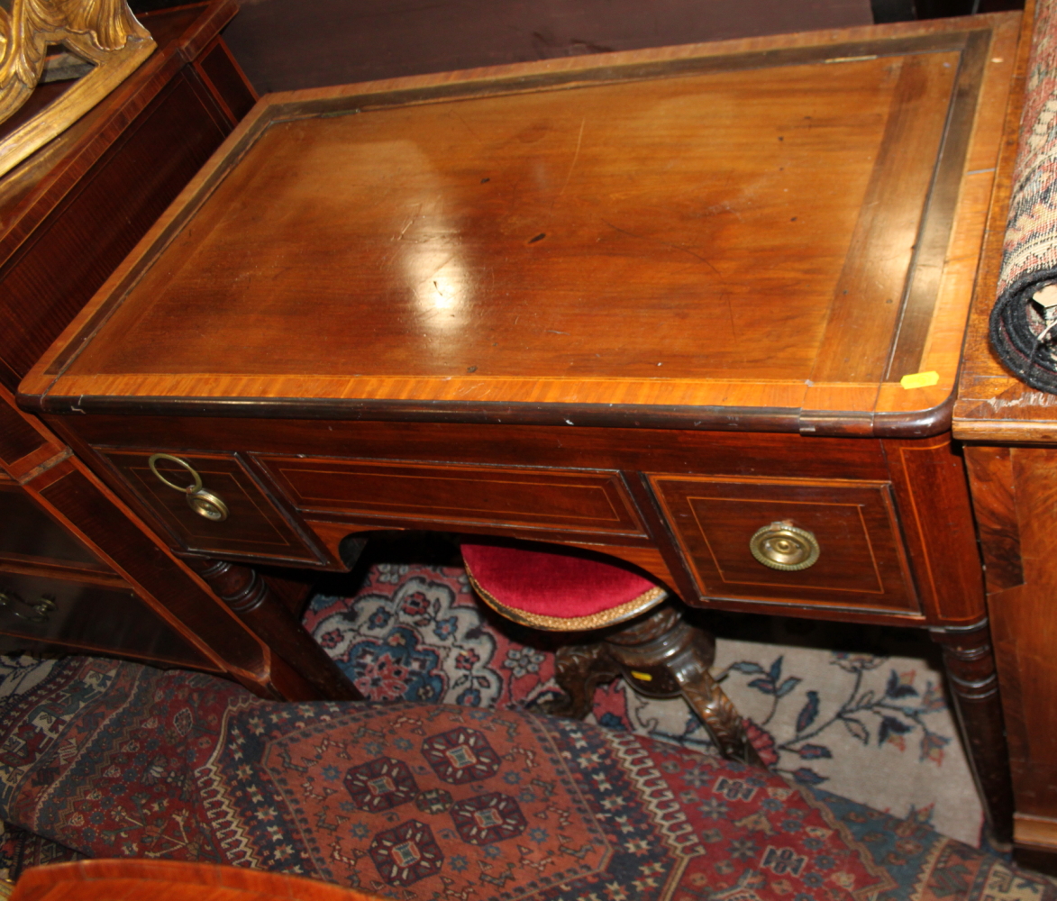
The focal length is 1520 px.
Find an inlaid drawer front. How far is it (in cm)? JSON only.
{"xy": [461, 492], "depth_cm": 139.1}
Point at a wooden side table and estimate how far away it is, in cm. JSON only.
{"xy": [581, 324], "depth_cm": 131.1}
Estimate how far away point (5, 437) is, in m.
1.52
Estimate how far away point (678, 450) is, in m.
1.25
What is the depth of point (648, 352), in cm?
126.5
